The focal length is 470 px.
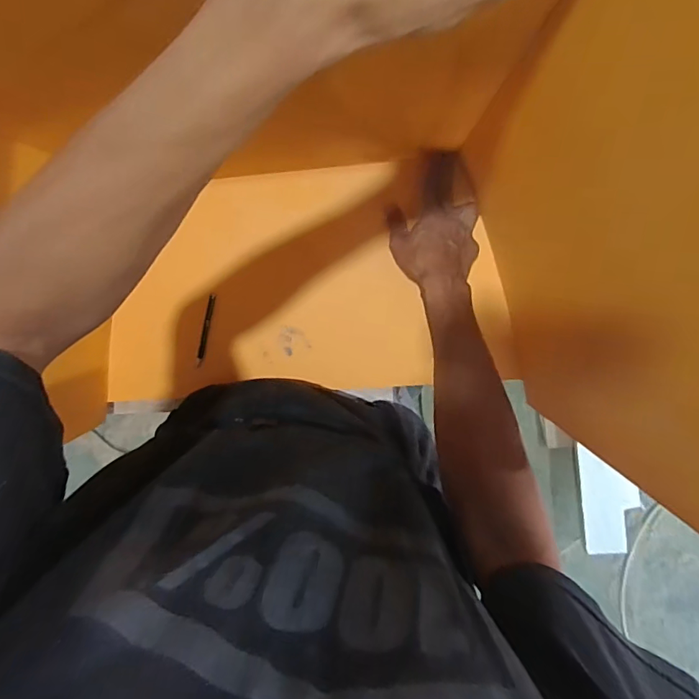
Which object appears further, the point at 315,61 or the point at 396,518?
the point at 396,518

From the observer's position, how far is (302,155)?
51.2 centimetres

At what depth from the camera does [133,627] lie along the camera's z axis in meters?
0.206

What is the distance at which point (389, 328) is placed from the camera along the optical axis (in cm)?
61.3

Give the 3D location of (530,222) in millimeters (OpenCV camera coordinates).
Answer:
(174, -127, 462)

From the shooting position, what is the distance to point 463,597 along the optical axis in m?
0.309

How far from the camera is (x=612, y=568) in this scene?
1.479 m

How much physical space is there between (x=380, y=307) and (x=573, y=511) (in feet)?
3.728

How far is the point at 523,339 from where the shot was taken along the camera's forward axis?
1.902ft

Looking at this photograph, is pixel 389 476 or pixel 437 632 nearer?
pixel 437 632

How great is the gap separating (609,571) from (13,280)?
5.497 feet

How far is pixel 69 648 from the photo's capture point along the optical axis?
0.191 m

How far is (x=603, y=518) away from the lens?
4.655 feet

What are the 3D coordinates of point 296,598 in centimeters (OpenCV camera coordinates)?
(-3.0, 12.8, 25.8)

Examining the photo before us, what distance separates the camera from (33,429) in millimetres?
241

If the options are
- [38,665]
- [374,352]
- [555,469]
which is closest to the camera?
[38,665]

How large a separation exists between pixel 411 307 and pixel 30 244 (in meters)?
0.456

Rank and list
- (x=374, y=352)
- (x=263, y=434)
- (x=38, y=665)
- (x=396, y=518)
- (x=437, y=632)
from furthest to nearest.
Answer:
(x=374, y=352) > (x=263, y=434) > (x=396, y=518) > (x=437, y=632) > (x=38, y=665)

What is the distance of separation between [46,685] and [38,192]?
201 millimetres

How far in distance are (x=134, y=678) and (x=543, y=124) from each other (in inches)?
15.99

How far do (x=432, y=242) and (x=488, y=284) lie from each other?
126 mm

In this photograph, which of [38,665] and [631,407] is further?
[631,407]

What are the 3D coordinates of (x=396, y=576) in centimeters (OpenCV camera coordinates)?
(2.6, 13.4, 30.2)
